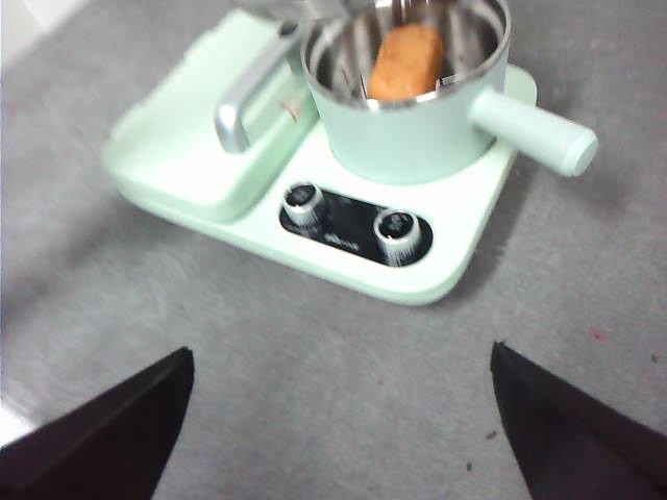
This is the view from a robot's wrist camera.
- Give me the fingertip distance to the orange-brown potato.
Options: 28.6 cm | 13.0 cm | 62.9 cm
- 28.6 cm
